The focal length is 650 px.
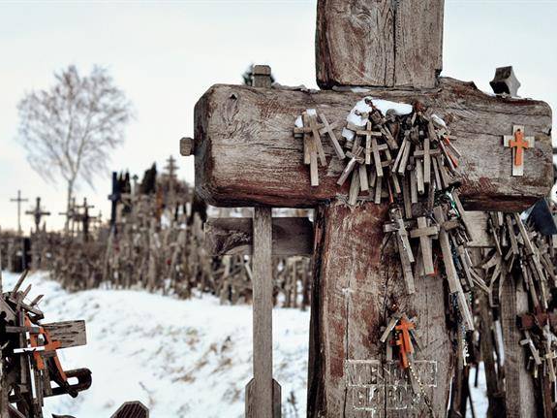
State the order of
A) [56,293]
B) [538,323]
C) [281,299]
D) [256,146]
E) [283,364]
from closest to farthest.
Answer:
[256,146], [538,323], [283,364], [281,299], [56,293]

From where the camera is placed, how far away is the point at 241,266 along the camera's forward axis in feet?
44.8

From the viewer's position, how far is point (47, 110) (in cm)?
2735

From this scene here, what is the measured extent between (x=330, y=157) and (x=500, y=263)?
236cm

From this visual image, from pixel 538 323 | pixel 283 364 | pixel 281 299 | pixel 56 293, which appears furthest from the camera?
pixel 56 293

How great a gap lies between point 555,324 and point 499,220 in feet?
3.73

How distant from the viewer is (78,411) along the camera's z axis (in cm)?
791

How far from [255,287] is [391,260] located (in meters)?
0.75

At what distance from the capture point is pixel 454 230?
355cm

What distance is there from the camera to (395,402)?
3463 mm

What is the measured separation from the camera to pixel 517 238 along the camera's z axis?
5108mm

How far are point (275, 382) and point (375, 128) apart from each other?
1450mm

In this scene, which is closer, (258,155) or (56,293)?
(258,155)

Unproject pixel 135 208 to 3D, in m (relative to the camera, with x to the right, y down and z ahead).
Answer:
(-4.20, -0.03, 18.97)

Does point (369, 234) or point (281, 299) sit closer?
point (369, 234)

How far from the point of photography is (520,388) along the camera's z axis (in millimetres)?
5065

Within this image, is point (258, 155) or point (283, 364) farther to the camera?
point (283, 364)

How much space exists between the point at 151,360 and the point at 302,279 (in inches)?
154

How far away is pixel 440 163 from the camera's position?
3479 mm

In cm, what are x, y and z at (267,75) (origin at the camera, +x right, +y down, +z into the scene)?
(-6, -73, 354)

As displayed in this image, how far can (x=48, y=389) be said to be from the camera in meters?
3.69

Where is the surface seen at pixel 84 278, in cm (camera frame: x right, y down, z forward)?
(-507, 183, 1694)

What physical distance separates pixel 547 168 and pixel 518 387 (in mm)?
2103
